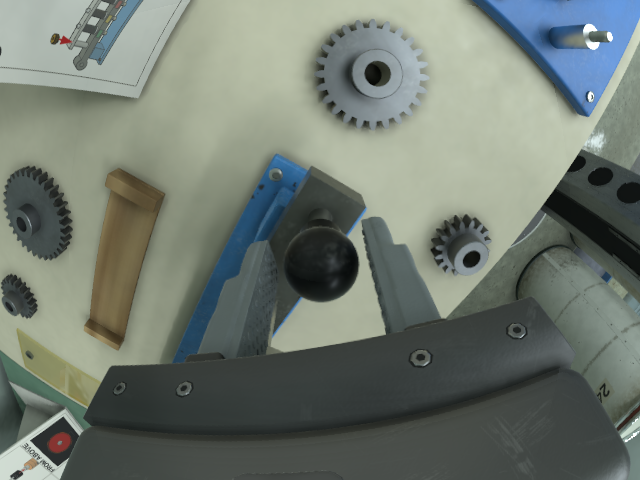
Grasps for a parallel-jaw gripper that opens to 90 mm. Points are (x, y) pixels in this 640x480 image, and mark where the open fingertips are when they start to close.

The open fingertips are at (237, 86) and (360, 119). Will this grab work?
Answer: No

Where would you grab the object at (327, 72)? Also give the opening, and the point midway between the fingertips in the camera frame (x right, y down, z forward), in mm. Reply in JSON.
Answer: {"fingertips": [[307, 57], [430, 95]], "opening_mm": 90, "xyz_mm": [35, -113, 197]}

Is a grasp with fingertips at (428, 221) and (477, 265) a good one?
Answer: Yes

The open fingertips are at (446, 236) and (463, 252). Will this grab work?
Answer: No

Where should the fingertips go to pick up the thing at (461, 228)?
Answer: [[429, 275], [489, 210]]

